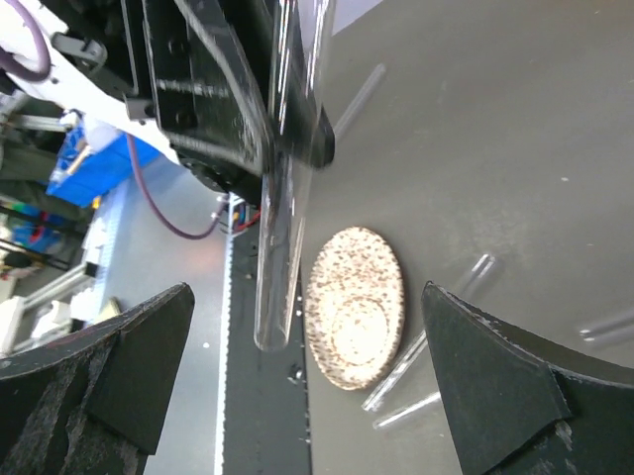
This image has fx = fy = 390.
Can you tell me which way the gripper should slide sideways to avoid the round speckled disc?
left

When the round speckled disc is moved to the test tube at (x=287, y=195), is the motion up or down in the image?
up

Toward the test tube: does the round speckled disc go closer to the camera or farther from the camera?
closer

